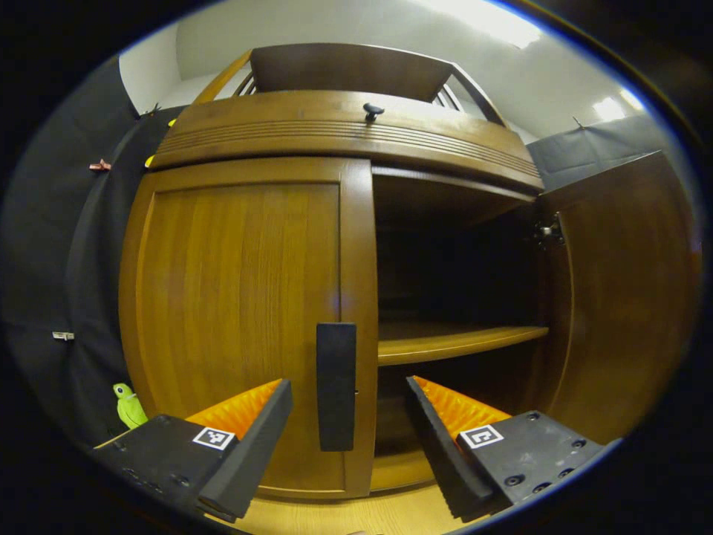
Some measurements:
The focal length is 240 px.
Need depth of the upright handle at pixel (x=335, y=386) from the camera. Round it. Reply in plain English.
The upright handle at pixel (x=335, y=386) has a depth from the camera of 17 centimeters.

Estimate how far from the lens point (x=517, y=157) is. Round it. Reply in plain English.
Relative to the camera, point (x=517, y=157) sits at a depth of 28 centimeters.

Is point (x=242, y=313) more in the foreground than point (x=285, y=386)? Answer yes or no.
no

Compare the depth of point (x=504, y=329) and point (x=322, y=206). Which is farther? Reply in plain English.
Of point (x=504, y=329) and point (x=322, y=206), the more distant from the viewpoint is point (x=504, y=329).

I need to know if point (x=357, y=348) is closer than 9 centimeters to the camera. Answer yes or no.
no

